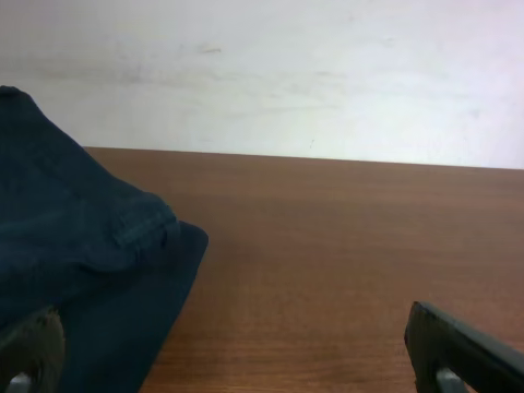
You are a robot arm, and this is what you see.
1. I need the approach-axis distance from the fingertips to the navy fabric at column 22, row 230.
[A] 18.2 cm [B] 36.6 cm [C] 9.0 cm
[C] 9.0 cm
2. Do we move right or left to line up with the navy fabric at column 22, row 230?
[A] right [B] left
[B] left
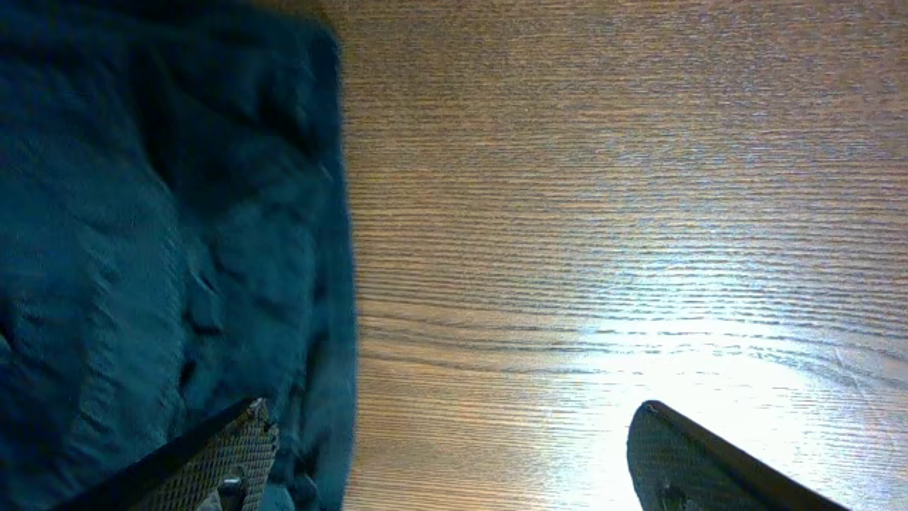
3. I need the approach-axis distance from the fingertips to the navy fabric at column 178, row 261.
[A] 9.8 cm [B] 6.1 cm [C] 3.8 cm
[A] 9.8 cm
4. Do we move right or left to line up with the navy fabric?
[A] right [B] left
[B] left
